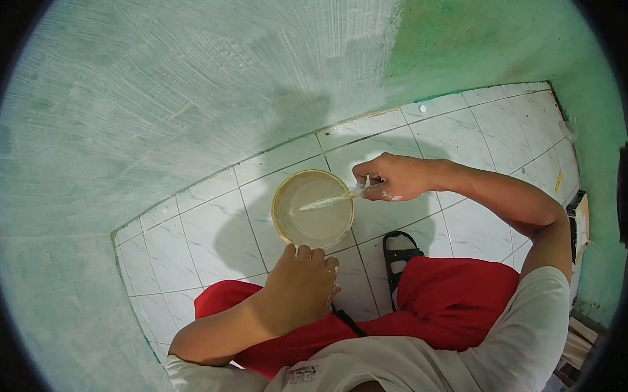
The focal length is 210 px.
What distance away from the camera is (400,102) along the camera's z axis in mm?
598

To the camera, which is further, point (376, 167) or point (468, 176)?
point (376, 167)

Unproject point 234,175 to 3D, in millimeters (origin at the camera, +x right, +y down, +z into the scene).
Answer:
(-269, -69, 678)

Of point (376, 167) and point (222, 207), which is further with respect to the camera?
point (222, 207)

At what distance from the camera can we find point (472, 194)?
0.741 ft

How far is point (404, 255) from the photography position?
0.544 m

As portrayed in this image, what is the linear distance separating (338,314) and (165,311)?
88.2 centimetres

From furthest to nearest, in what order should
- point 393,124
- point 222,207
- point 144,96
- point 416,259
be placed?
point 222,207, point 393,124, point 416,259, point 144,96

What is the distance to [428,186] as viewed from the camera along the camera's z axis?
0.263 m

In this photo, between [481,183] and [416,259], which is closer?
[481,183]

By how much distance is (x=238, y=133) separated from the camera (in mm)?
479

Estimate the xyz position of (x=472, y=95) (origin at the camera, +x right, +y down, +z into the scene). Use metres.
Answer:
(0.629, -0.401, 0.589)

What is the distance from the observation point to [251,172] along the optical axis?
67.1cm

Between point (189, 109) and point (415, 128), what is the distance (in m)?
0.635

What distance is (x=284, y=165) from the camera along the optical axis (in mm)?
653

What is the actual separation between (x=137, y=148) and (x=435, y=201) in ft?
2.664

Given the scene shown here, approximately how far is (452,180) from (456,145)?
478 millimetres

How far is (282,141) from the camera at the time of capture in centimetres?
63.5

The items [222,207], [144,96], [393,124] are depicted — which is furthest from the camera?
[222,207]

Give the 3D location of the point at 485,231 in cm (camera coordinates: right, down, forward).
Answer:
(59.9, 12.3, 54.8)

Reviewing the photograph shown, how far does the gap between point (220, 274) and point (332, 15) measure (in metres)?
0.796

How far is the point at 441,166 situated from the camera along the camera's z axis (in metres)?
0.259

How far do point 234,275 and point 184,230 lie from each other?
26.5 centimetres
